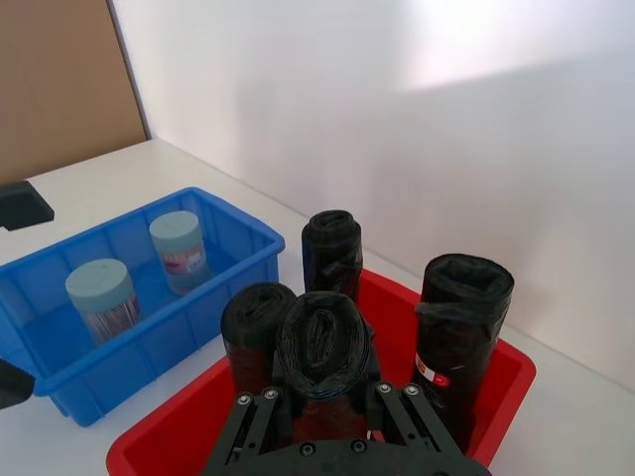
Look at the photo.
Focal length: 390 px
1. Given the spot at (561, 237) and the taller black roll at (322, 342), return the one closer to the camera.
the taller black roll at (322, 342)
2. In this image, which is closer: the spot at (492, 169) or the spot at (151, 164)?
the spot at (492, 169)
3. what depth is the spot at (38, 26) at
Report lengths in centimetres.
roughly 59.7 centimeters
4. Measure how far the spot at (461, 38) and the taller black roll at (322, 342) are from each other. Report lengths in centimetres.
roughly 27.5 centimeters
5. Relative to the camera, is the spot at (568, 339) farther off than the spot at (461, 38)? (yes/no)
yes
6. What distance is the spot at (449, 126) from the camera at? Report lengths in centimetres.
roughly 34.4 centimeters
